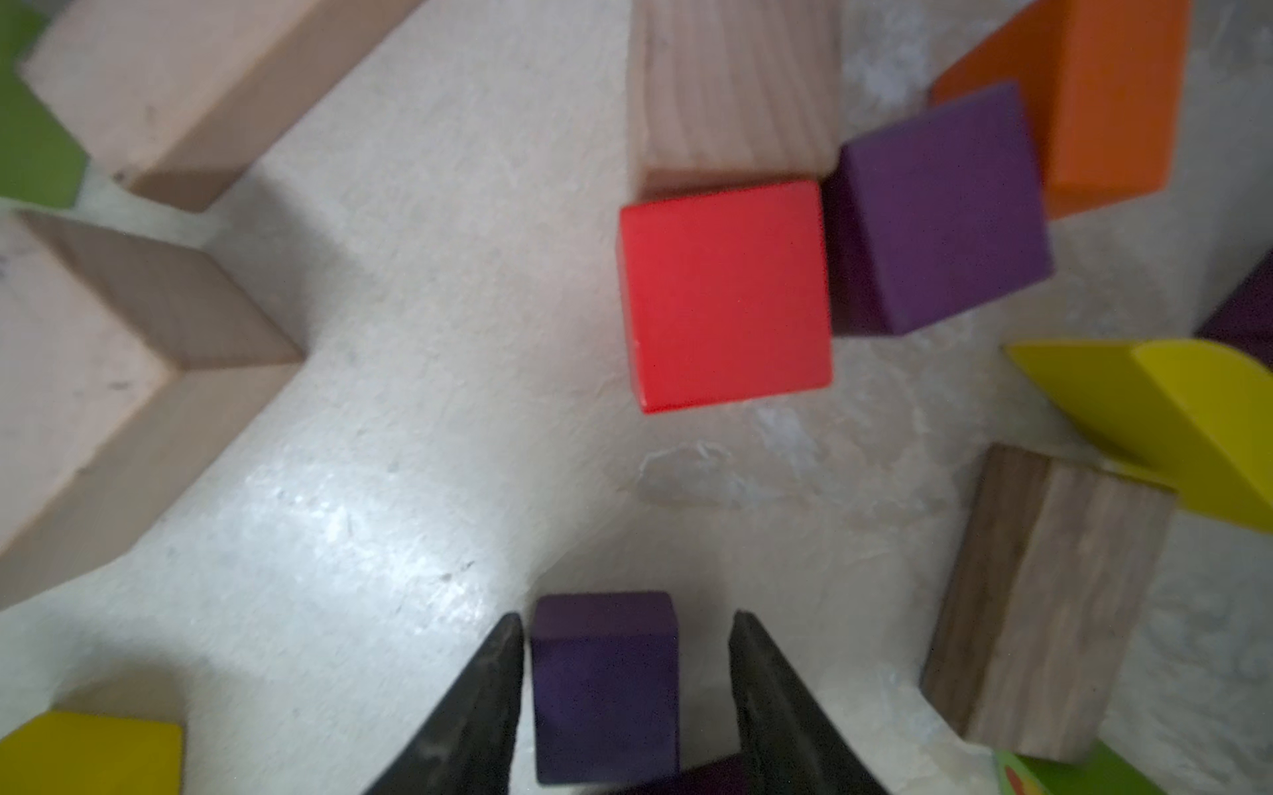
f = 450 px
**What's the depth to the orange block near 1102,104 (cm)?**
Around 7 centimeters

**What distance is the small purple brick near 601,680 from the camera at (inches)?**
Around 3 inches

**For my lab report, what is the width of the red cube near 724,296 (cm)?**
Around 3 centimeters

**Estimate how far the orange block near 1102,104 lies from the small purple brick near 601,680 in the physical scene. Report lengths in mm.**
Around 124 millimeters

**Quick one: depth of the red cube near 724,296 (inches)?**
Around 3 inches

